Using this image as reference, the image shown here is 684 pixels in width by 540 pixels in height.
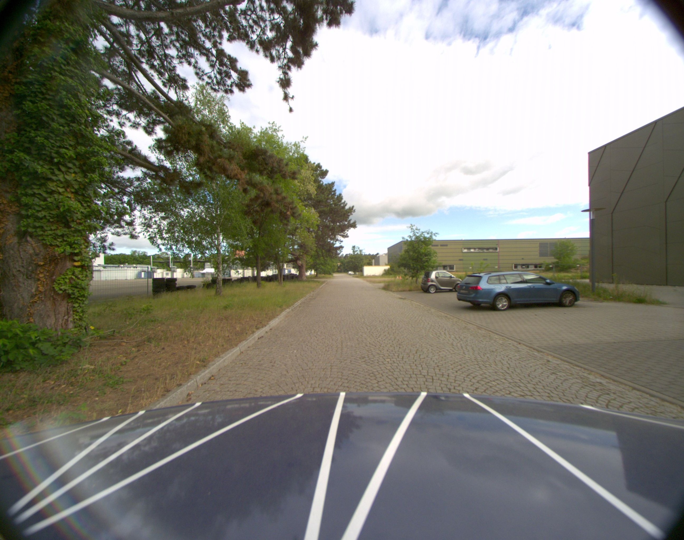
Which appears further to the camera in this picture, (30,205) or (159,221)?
(159,221)

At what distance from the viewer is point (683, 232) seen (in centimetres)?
1323

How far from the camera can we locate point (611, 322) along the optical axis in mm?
7107

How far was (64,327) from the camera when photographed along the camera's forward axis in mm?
3567

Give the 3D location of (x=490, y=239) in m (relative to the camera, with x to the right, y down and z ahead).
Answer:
(44.27, -10.06, 71.99)

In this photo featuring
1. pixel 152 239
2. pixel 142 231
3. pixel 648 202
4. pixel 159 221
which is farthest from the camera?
pixel 648 202

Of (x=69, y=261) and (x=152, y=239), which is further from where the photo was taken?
(x=152, y=239)

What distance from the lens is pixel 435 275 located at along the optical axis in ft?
54.5

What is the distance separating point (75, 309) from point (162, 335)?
1929 millimetres

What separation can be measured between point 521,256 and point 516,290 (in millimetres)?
78903

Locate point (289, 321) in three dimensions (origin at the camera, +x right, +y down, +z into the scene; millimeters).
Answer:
(-1959, 1777, 8800)

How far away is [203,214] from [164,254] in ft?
9.05

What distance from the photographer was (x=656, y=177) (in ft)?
46.8

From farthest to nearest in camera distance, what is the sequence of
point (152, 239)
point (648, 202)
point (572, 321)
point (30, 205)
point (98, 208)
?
point (648, 202) > point (152, 239) > point (572, 321) > point (98, 208) > point (30, 205)

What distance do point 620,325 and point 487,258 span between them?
245 ft

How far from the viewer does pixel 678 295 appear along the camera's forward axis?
10991mm

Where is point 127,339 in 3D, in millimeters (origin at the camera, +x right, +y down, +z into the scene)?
(-4395, 1350, 4885)

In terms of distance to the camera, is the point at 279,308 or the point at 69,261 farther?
the point at 279,308

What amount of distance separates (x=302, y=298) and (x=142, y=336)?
30.6 ft

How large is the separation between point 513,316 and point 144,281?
18.9 metres

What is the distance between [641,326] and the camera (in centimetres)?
648

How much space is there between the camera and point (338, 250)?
3918cm

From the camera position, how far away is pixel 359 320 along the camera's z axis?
815 centimetres
